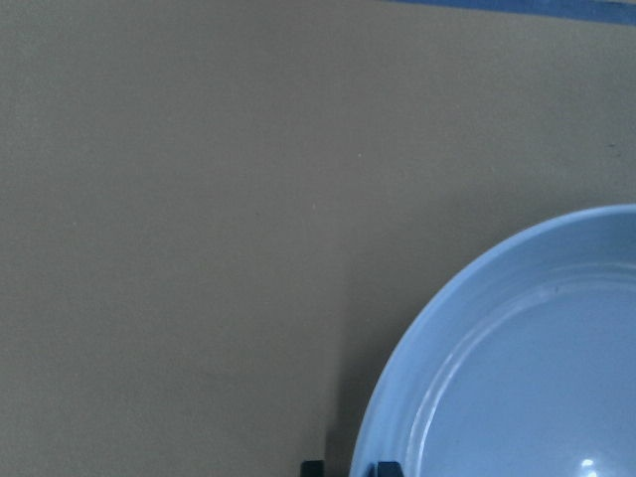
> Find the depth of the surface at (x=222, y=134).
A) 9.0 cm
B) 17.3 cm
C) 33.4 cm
B
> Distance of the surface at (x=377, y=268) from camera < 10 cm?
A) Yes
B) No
B
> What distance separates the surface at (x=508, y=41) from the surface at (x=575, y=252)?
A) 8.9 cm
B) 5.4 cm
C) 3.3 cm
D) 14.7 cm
A
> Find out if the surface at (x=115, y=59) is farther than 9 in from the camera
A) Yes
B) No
B
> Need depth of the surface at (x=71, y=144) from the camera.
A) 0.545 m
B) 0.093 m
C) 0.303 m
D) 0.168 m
D
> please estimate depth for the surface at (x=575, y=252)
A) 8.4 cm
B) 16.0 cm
B
